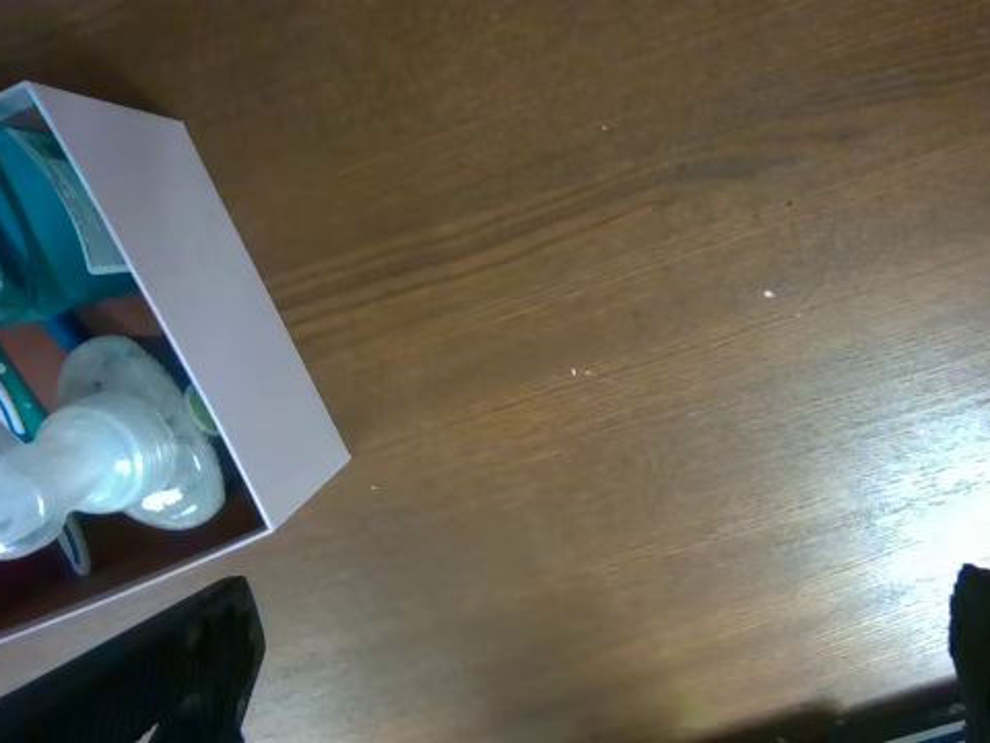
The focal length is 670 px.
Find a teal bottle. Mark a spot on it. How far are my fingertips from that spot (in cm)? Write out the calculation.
Where the fingertips would meet: at (578, 615), depth ≈ 9.5 cm
Teal bottle: at (23, 261), depth ≈ 22.7 cm
Forward = object depth − fingertip depth = 22.7 − 9.5 = 13.2 cm
Right of the fingertips ≈ -19.0 cm
Down from the fingertips ≈ -7.2 cm
Total distance = √(forward² + right² + down²) = √(13.2² + (-19.0)² + (-7.2)²) = 24.2 cm
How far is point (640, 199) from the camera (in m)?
0.335
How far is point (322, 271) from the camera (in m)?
0.345
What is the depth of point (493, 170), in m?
0.334
